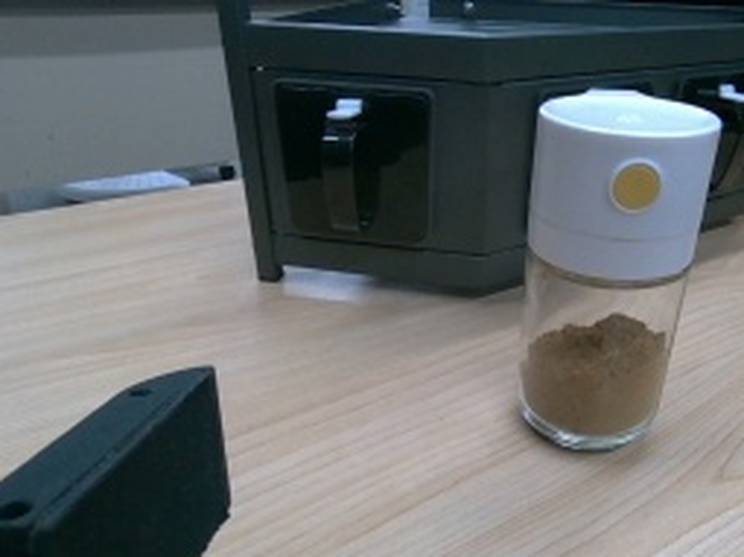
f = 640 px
Consider the brown-spice jar. Is the dark grey corner rack located at (479, 132) to its right or its left in the image?
Left
For grasp planning: is the width of the brown-spice jar less than 32mm?
Nope
In this wrist-camera image, is the dark grey corner rack located at (479, 132) farther from the camera than the brown-spice jar or closer to it?
Farther
Image-space vertical direction of the dark grey corner rack located at (479, 132) relative to the brown-spice jar: up or down?
Up
